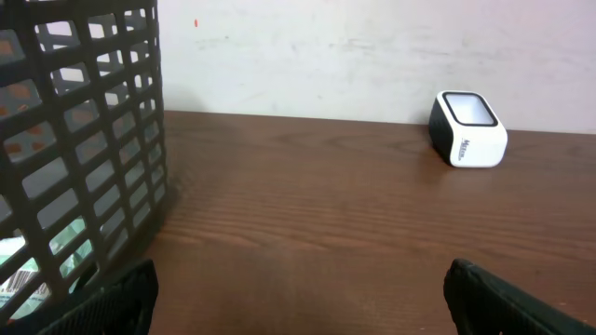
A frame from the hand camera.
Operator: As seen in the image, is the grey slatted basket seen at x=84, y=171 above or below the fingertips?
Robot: Above.
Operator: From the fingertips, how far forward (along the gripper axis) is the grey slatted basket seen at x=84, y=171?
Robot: 103 mm.
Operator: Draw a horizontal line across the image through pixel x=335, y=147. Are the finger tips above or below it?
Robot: Below.
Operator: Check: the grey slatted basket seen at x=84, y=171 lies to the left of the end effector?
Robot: Yep.
